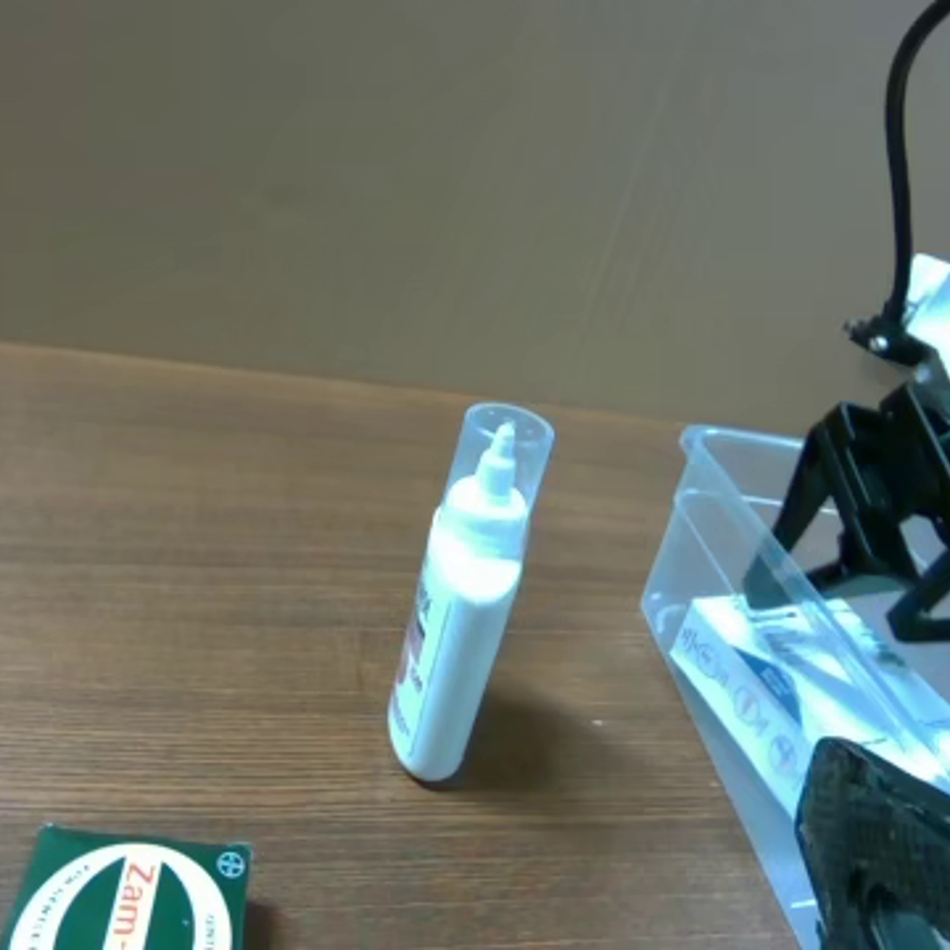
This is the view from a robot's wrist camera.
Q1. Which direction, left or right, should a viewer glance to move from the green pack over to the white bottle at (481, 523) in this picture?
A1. right

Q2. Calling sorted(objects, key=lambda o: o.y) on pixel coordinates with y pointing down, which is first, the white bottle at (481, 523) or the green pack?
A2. the white bottle

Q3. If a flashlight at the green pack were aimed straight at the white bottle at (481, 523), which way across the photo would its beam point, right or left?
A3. right

